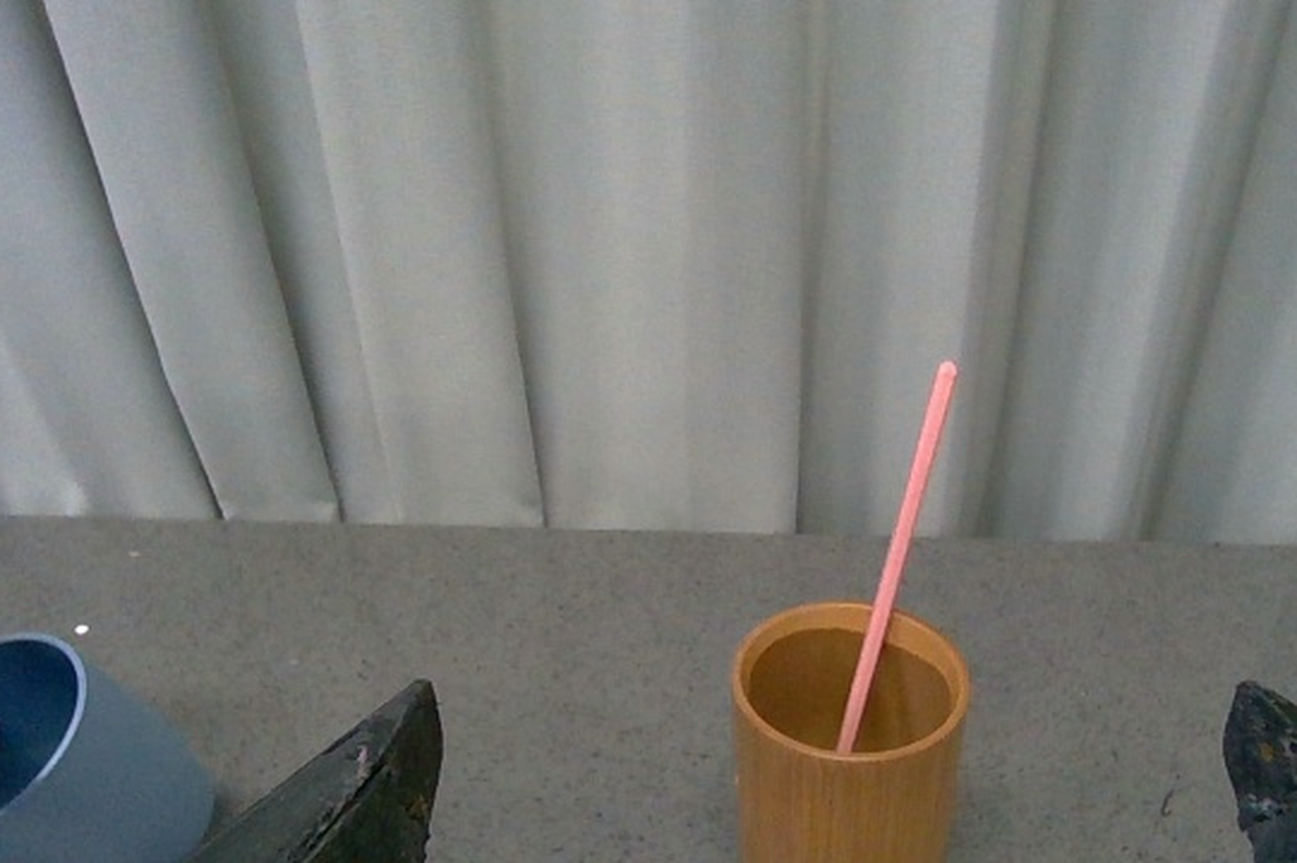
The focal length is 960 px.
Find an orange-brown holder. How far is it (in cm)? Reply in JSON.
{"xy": [847, 830], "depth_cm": 31.8}
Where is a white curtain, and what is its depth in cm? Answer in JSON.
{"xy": [689, 195], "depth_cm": 52.3}
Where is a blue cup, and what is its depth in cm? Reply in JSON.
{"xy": [75, 765], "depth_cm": 33.6}
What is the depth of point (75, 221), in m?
0.545
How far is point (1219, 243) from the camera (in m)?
0.586
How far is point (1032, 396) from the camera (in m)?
0.644
